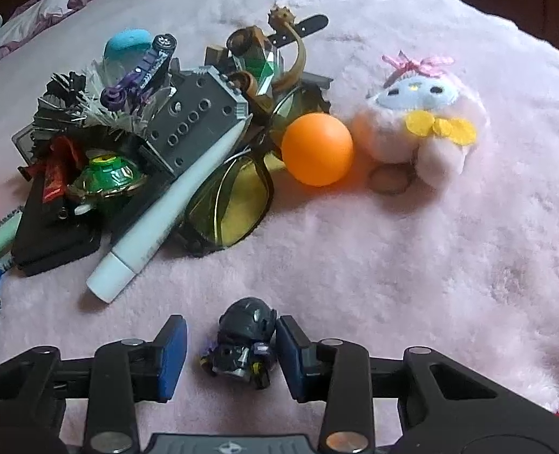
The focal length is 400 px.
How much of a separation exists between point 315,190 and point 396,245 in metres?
0.063

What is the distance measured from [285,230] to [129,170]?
108 mm

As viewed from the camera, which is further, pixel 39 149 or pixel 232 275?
pixel 39 149

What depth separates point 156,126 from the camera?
9.50 inches

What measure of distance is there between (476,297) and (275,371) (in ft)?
0.296

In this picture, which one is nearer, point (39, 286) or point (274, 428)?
point (274, 428)

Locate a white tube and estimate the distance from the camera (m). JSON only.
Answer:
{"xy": [167, 210], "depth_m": 0.206}

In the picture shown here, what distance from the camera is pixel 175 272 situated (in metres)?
0.210

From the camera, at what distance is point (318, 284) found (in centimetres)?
18.3

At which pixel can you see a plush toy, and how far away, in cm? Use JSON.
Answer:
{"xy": [421, 118], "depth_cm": 19.0}

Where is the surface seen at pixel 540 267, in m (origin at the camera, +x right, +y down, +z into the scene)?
(0.120, 0.018, 0.154)

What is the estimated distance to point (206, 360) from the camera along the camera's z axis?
16.1cm

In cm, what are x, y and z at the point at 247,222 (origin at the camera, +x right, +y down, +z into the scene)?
(-1.8, -0.3, 22.5)

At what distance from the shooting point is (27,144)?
31.1cm

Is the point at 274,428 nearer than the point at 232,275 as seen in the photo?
Yes

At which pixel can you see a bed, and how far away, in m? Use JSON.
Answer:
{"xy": [415, 231], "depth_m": 0.186}

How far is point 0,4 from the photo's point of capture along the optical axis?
1397 mm

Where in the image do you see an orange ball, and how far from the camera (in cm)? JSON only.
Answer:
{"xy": [317, 149], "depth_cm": 20.9}

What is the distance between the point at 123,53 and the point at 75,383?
235mm

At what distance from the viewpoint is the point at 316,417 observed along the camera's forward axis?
0.142 meters

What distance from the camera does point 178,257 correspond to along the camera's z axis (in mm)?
218
